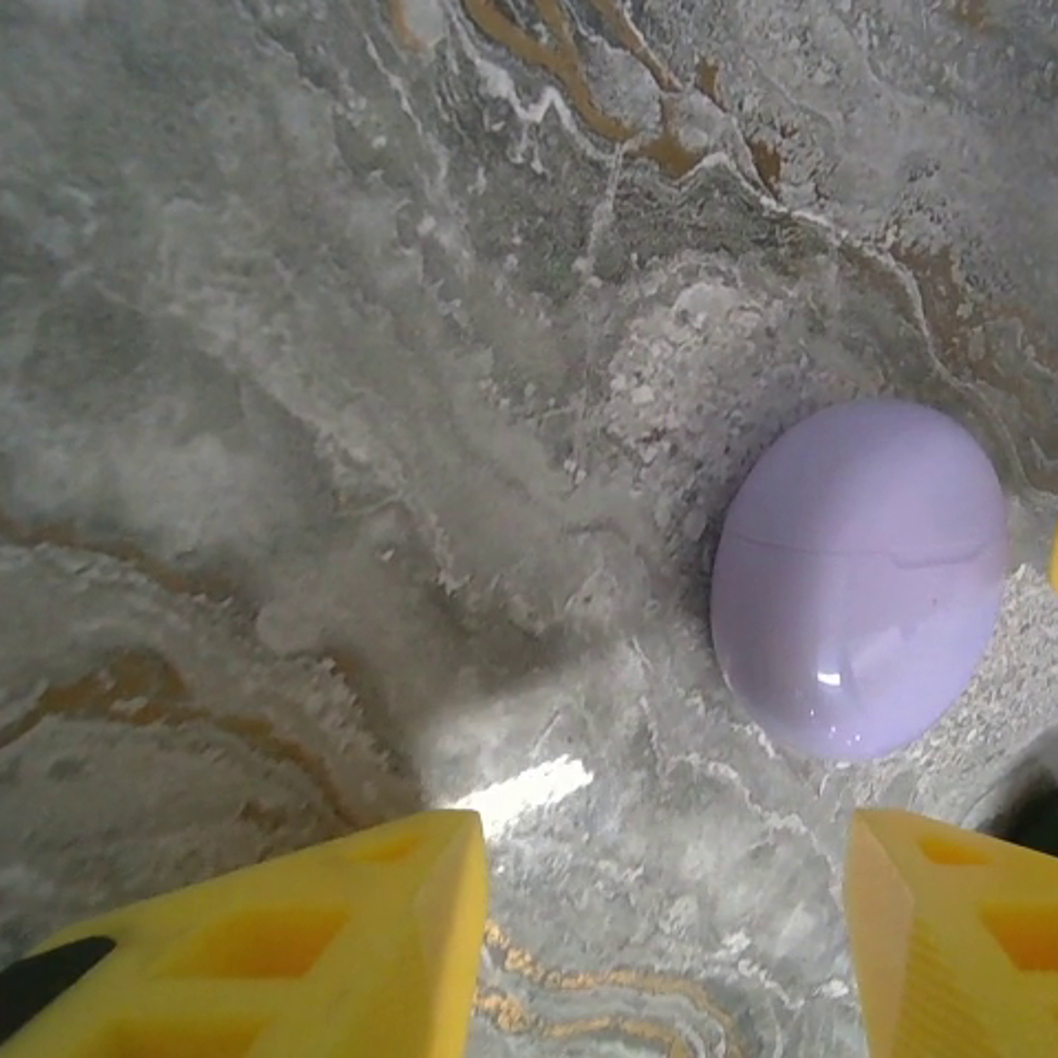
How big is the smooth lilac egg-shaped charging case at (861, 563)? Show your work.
True size ≈ 4.8 cm
Opposite edges: (813, 758), (902, 403)
Size in pixels = sqrt((902 - 813)^2 + (758 - 403)^2) = 366 px
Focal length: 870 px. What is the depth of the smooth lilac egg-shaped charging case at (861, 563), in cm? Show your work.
Distance = focal length * true size / size in pixels = 870 * 4.8 / 366 = 11.4 cm
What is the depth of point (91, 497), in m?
0.071
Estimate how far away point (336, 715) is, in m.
0.088
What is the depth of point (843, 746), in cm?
11.2
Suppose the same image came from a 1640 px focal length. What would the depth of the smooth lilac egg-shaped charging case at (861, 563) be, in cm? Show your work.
Distance = focal length * true size / size in pixels = 1640 * 4.8 / 366 = 21.5 cm
